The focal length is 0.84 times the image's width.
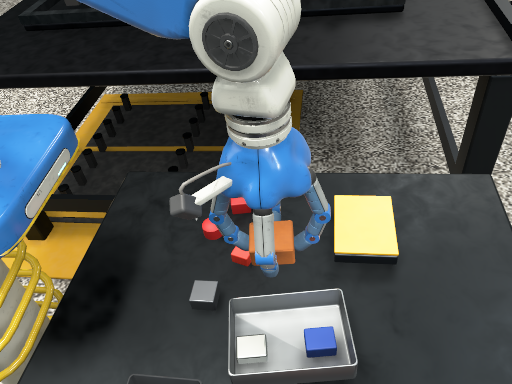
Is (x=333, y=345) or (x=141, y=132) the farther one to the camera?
(x=141, y=132)

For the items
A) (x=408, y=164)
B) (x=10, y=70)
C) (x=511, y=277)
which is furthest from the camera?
(x=408, y=164)

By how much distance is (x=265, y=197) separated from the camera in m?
0.395

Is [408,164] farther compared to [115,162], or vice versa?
[115,162]

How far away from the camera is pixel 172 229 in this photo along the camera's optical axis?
3.197ft

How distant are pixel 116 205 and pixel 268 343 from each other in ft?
1.717

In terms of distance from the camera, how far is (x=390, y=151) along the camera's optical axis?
94.18 inches

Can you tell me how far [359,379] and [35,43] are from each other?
65.08 inches

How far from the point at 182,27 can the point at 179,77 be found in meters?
1.118

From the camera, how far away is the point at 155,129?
2743 mm

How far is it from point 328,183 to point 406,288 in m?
0.322

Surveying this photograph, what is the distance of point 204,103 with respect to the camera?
282.1 centimetres

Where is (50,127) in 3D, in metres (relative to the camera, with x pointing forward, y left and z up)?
(0.761, 0.360, 0.113)

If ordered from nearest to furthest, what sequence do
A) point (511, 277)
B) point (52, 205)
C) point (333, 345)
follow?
point (333, 345) < point (511, 277) < point (52, 205)

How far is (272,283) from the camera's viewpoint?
0.841m

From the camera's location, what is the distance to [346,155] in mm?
2406

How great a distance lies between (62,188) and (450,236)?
1931 millimetres

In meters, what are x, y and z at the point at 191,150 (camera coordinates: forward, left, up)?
(2.520, 0.374, 0.241)

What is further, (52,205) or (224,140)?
(224,140)

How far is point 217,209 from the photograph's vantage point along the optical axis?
1.532 ft

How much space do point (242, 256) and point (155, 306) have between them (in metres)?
0.191

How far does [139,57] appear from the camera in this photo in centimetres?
147.9

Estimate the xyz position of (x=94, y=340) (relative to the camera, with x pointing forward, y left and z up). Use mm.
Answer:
(790, 294, -270)
